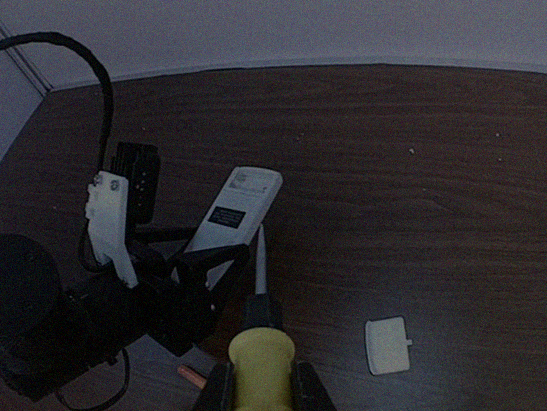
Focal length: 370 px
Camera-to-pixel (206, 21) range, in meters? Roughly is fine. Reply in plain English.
From the viewpoint of this photo, pixel (206, 21) is 0.53 m away.
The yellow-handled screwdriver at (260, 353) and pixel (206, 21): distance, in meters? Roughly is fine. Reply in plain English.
The Euclidean distance from the yellow-handled screwdriver at (260, 353) to pixel (206, 21) measures 0.55 m.
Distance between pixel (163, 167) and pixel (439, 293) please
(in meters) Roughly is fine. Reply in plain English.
Pixel (439, 293) lies at a distance from pixel (163, 167) of about 0.37 m.
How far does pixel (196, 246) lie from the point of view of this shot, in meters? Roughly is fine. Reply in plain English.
The picture puts pixel (196, 246) at a depth of 0.32 m.
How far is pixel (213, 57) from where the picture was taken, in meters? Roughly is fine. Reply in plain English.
The z-distance from the camera to pixel (213, 57) is 0.59 m.
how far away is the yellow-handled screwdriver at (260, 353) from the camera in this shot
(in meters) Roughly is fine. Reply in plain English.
Seen from the camera, the yellow-handled screwdriver at (260, 353) lies at a depth of 0.09 m.
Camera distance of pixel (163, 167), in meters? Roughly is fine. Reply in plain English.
The range from the camera to pixel (163, 167) is 0.48 m.
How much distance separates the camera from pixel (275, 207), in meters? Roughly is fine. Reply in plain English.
From the look of it, pixel (275, 207) is 0.41 m from the camera.
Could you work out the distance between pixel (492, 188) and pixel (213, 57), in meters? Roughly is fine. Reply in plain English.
The actual distance between pixel (492, 188) and pixel (213, 57) is close to 0.47 m.
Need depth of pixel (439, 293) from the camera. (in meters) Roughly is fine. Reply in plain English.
The distance between the lens and pixel (439, 293) is 0.31 m.
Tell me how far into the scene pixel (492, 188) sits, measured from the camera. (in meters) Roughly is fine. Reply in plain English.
Along the camera's viewing axis, pixel (492, 188) is 0.35 m out.
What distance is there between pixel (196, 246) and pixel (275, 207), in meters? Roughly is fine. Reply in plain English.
The actual distance between pixel (196, 246) and pixel (275, 207) is close to 0.12 m.
